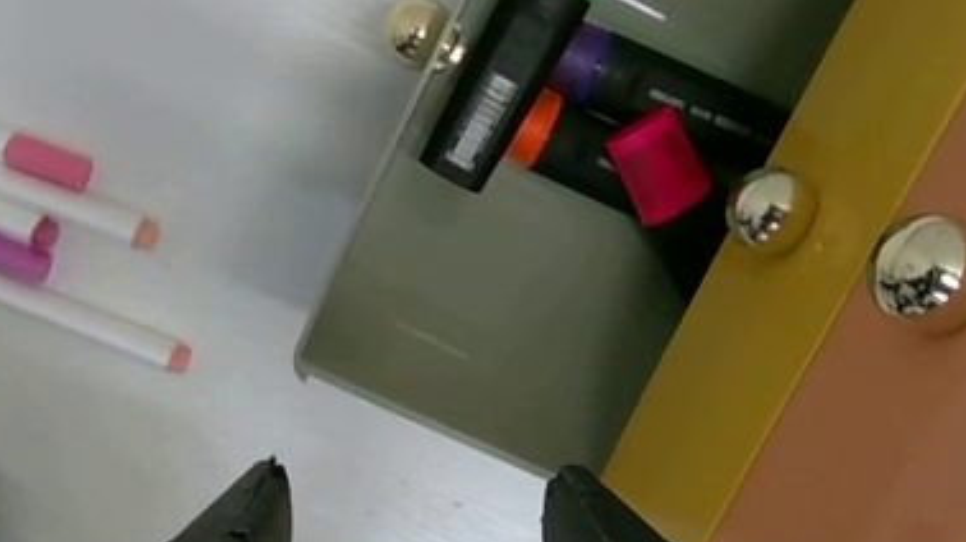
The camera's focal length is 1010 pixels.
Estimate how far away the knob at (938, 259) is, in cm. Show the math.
Real size ≈ 2.0 cm
Edge pixels: (912, 323), (955, 222)
Apparent size = √((955 - 912)² + (323 - 222)²) = 110 px
Distance = focal length × real size / apparent size = 1010 × 2.0 / 110 = 18.4 cm
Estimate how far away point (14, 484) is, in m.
0.413
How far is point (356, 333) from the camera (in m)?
0.341
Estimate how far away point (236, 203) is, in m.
0.387
